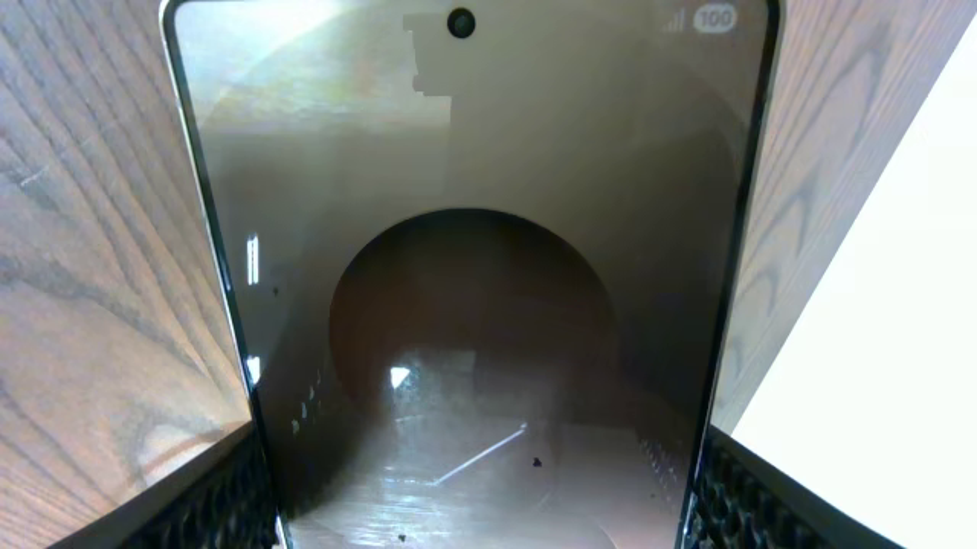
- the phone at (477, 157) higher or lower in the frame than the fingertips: higher
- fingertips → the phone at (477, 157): 55 millimeters
